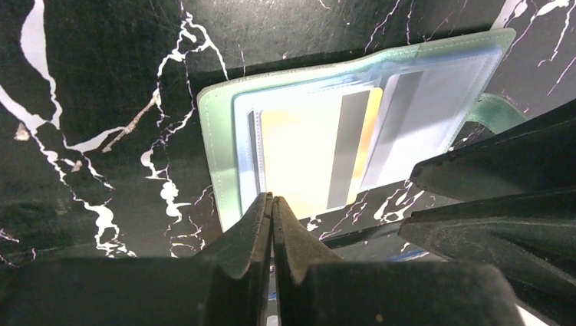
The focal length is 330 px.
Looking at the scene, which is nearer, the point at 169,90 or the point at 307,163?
the point at 169,90

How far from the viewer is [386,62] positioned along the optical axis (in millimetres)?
152

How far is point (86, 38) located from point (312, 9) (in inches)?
3.02

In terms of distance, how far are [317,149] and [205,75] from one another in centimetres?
7.5

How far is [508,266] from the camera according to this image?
0.133 m

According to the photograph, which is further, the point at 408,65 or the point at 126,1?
the point at 408,65

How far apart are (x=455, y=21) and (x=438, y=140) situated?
8.2 centimetres

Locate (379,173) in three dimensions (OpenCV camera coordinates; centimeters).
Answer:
(5.9, 0.7, 21.9)

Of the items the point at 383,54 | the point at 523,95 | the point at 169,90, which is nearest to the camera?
the point at 169,90

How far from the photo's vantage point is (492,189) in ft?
0.516

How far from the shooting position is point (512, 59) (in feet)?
0.617

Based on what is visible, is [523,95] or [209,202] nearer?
[209,202]

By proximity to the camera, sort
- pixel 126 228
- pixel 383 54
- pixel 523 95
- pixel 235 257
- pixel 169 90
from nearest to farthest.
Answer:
1. pixel 235 257
2. pixel 169 90
3. pixel 383 54
4. pixel 126 228
5. pixel 523 95

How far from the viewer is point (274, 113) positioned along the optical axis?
0.149m

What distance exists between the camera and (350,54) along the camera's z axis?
0.469 feet

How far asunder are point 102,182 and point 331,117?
0.361ft

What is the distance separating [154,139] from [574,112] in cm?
16.8

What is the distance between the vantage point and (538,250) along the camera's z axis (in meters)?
0.121

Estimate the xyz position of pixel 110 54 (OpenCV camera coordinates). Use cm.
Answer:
(-5.8, -3.6, 10.6)

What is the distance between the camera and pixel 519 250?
0.124 m

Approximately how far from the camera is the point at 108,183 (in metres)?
0.145

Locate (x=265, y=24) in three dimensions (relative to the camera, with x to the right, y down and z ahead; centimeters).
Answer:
(-0.8, -5.0, 11.9)

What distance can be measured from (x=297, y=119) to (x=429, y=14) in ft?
0.237
